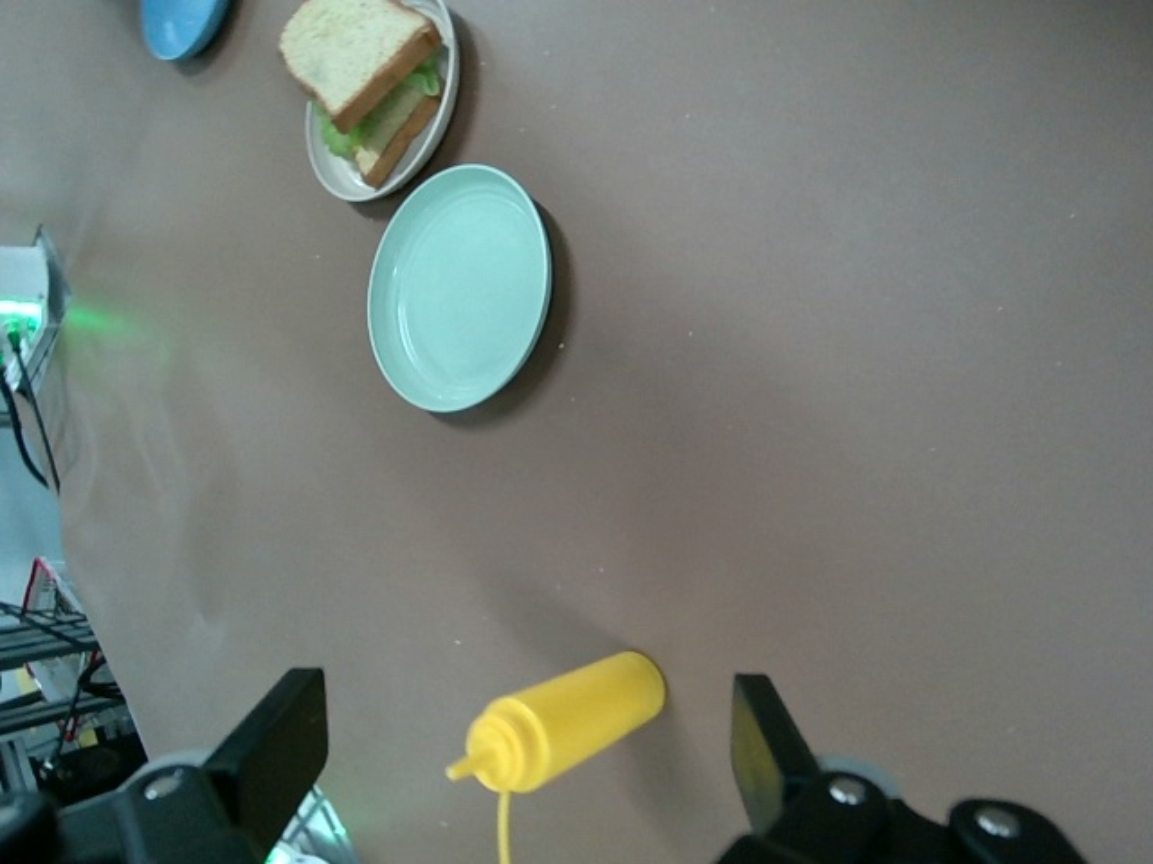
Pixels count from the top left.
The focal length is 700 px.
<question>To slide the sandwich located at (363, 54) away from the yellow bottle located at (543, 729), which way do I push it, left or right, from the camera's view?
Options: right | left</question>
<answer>left</answer>
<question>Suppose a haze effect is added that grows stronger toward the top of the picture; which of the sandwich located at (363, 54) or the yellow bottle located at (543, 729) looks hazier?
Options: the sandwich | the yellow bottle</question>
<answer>the sandwich</answer>
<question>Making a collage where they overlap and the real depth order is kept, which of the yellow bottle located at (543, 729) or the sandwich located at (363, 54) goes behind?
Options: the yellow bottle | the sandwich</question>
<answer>the sandwich</answer>
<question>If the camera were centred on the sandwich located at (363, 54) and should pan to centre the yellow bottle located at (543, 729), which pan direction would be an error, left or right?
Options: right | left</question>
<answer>left</answer>
